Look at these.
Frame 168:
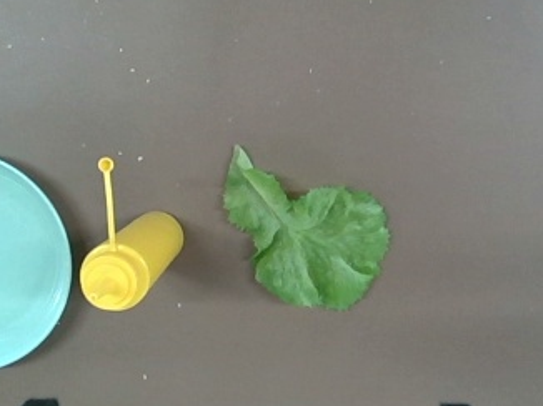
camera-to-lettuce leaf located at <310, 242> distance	56.9 centimeters
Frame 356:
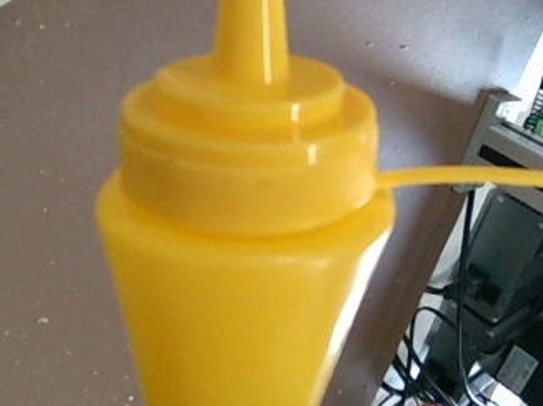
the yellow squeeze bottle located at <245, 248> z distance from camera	8.4 centimeters
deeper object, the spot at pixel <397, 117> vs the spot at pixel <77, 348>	the spot at pixel <397, 117>
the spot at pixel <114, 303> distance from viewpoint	31.1 centimeters
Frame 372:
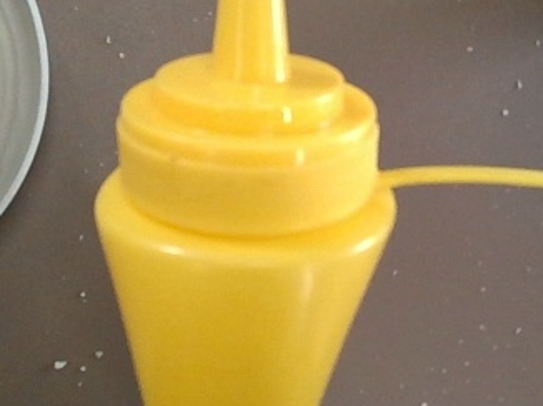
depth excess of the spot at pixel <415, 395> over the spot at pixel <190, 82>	27.5 centimeters
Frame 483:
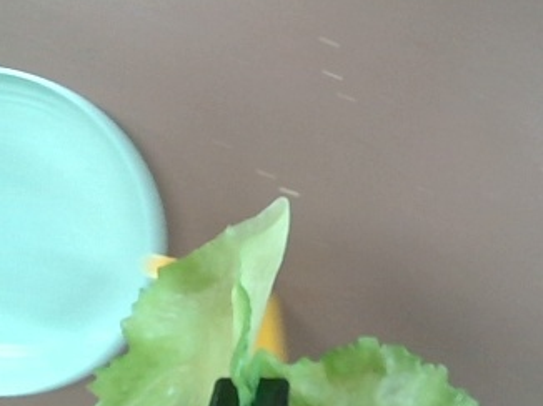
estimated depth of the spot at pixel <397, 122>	39.7 centimeters
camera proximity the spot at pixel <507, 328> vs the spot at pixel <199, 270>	the spot at pixel <199, 270>
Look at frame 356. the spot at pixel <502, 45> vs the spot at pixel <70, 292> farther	the spot at pixel <502, 45>
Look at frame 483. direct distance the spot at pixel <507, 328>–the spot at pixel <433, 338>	5.0 centimeters
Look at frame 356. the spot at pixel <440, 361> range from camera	66.1 centimeters
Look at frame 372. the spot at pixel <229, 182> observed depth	7.9 centimeters
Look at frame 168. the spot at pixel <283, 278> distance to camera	56.6 centimeters
